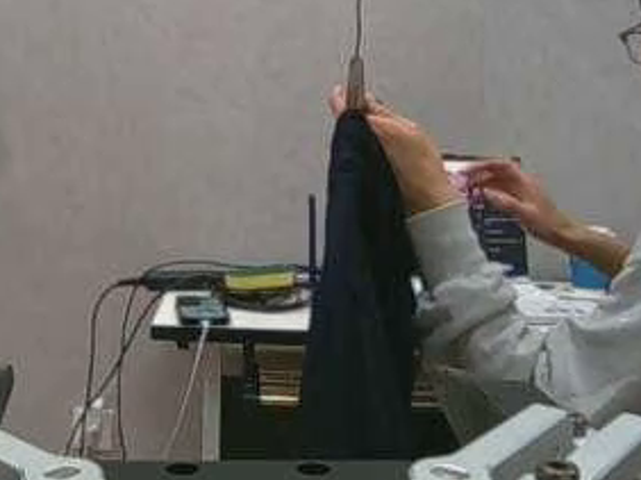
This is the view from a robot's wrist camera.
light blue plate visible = no
